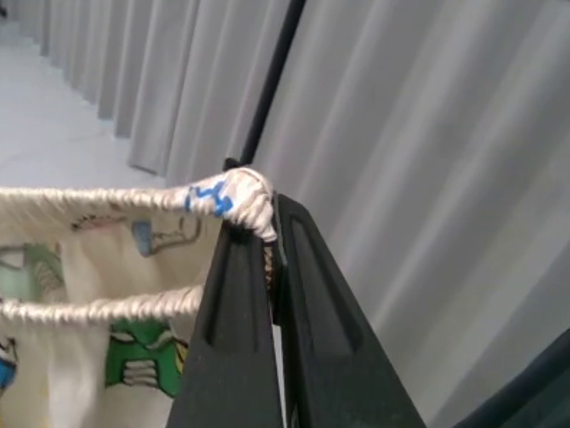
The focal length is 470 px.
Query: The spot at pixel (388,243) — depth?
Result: 1.33 m
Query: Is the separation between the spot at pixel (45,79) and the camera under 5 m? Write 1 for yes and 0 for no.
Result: 1
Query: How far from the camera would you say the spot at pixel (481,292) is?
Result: 1.17 m
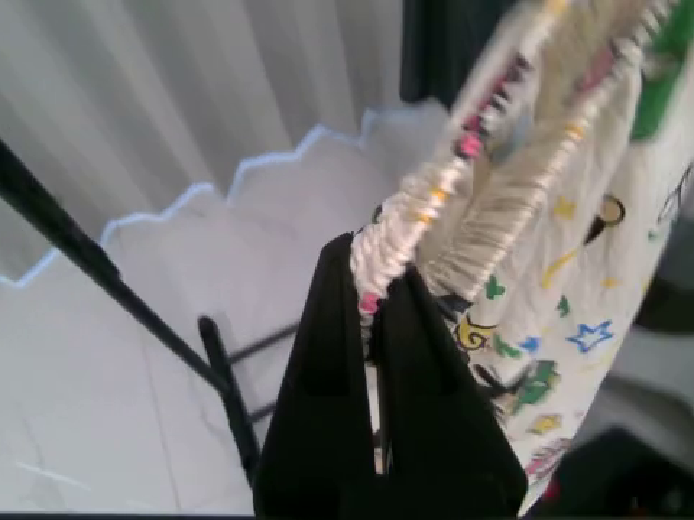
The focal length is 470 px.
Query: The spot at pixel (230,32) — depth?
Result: 1.04 m
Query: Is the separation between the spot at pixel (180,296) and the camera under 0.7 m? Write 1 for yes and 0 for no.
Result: 0
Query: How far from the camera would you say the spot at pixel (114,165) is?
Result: 1.13 m
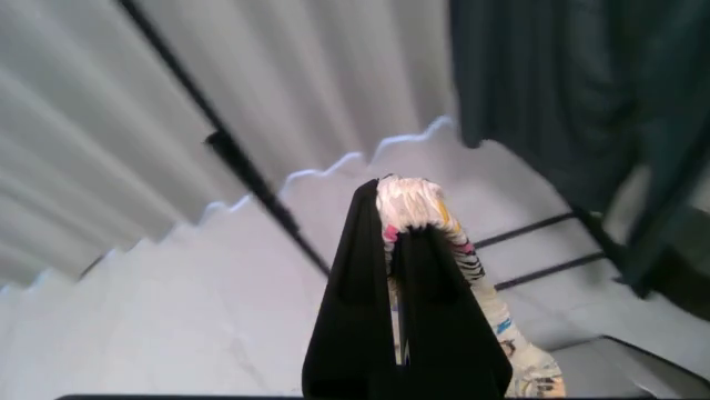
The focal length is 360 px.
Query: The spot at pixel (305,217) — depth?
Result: 1.36 m
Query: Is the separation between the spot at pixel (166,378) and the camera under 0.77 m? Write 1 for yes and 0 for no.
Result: 0
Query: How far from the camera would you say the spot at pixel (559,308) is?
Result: 0.92 m
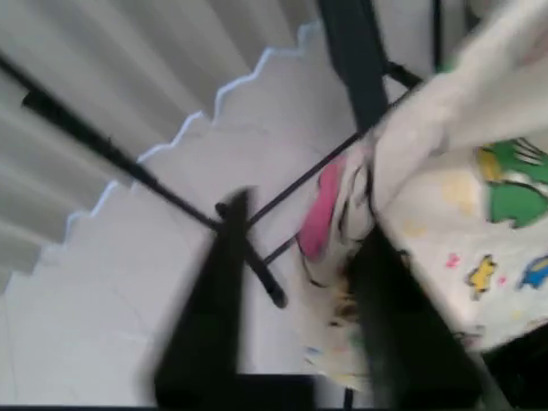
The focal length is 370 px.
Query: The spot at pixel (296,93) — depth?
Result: 1.32 m
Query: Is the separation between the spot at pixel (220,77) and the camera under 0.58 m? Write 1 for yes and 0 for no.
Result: 0
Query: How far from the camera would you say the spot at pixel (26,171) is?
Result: 1.22 m
